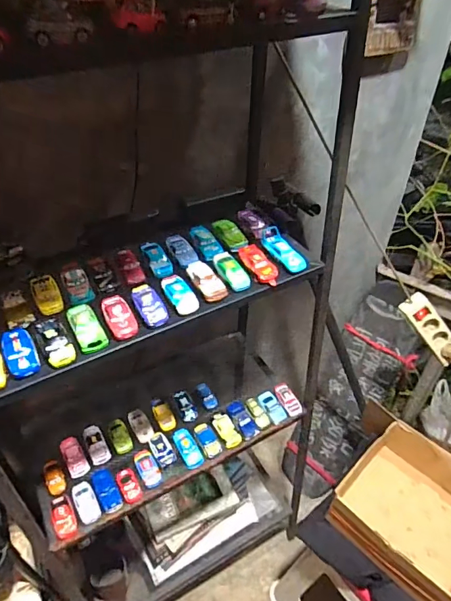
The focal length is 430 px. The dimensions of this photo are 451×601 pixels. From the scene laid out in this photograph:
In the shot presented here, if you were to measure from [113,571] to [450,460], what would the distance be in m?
0.862

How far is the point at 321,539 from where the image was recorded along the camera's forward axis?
91.7cm

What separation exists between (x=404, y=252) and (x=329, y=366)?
1.442 ft

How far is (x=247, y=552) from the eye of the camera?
133.2 centimetres

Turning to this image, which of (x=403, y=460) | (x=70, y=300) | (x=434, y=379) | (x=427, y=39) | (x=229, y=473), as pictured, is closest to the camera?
(x=70, y=300)

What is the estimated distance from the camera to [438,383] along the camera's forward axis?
145.7 cm

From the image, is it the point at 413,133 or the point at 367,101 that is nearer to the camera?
the point at 367,101

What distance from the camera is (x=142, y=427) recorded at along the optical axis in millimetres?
904

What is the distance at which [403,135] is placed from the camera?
1.010 meters

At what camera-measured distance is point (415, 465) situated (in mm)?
987

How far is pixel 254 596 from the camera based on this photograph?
126.7 centimetres

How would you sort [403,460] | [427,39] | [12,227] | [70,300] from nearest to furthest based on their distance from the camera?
[70,300], [12,227], [427,39], [403,460]

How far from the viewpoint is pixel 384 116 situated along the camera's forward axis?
0.960 meters

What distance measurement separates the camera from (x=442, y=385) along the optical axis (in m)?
1.445

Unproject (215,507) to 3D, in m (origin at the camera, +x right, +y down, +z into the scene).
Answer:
(-0.025, 0.554, 1.142)

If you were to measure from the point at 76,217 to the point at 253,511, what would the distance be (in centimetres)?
94.3

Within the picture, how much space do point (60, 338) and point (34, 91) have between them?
0.379m

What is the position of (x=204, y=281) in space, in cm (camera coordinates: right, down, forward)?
(-3.2, -3.0, 65.2)

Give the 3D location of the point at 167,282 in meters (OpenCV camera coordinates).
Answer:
(-0.088, -0.027, 0.648)

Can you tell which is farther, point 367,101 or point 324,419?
point 324,419

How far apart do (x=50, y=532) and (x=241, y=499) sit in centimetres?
60.7

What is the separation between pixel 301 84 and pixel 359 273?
0.664 m

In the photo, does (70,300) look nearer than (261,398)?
Yes
